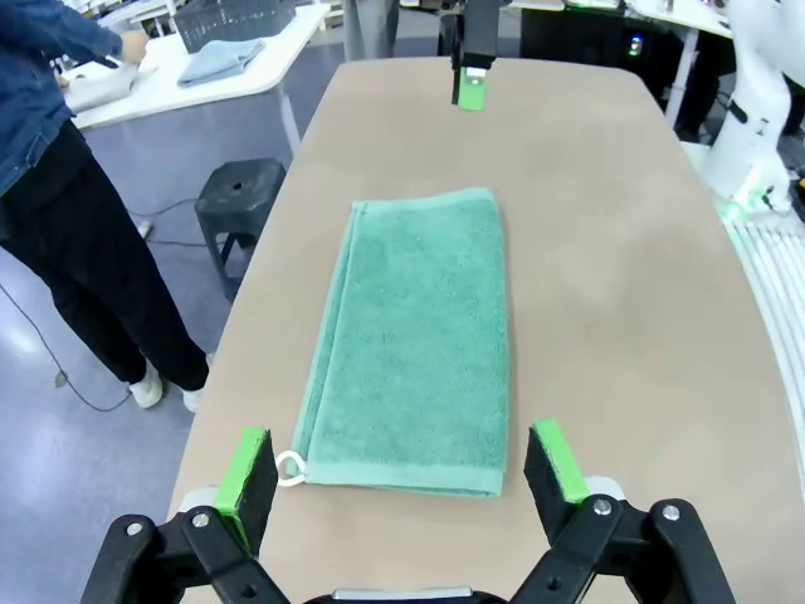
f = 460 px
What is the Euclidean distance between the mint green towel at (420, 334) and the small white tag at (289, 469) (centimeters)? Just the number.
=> 17.4
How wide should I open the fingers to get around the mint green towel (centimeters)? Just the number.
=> 18.3
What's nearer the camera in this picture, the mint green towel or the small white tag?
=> small white tag
